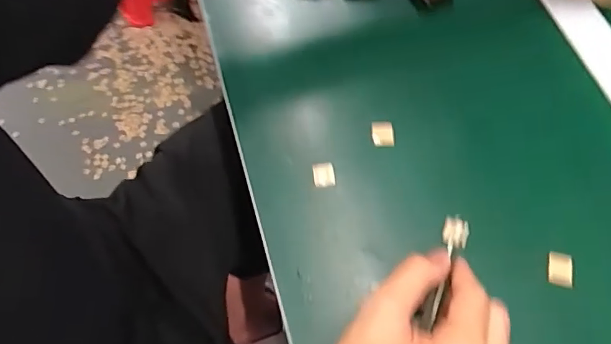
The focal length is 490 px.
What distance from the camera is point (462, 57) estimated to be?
0.460 meters

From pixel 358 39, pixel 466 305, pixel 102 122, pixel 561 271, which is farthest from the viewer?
pixel 102 122

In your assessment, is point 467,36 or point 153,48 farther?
point 153,48

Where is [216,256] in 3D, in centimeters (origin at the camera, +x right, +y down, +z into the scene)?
(-9.5, 9.0, 52.1)

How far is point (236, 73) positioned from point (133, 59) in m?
0.990

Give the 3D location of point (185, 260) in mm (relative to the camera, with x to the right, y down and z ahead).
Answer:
(-126, 94, 518)

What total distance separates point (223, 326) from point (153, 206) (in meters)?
0.151

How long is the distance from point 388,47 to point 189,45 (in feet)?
3.462

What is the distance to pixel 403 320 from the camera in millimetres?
274

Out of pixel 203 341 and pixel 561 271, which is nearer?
pixel 561 271

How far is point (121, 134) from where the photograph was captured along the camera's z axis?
4.243ft

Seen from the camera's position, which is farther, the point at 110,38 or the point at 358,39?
the point at 110,38

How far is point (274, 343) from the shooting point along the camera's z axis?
911 mm

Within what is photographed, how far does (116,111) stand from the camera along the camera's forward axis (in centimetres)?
132.3

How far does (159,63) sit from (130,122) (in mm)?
205

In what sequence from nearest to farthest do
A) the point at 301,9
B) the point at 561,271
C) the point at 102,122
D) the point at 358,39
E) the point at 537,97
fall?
the point at 561,271
the point at 537,97
the point at 358,39
the point at 301,9
the point at 102,122

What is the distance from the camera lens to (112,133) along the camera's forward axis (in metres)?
1.294

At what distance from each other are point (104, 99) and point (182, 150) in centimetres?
87.1

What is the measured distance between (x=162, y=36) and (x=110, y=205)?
1003mm

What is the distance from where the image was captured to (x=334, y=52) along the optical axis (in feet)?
1.652

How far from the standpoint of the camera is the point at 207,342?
515 mm

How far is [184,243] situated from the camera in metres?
0.516

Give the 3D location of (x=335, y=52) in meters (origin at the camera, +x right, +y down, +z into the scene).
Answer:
(0.031, -0.123, 0.503)
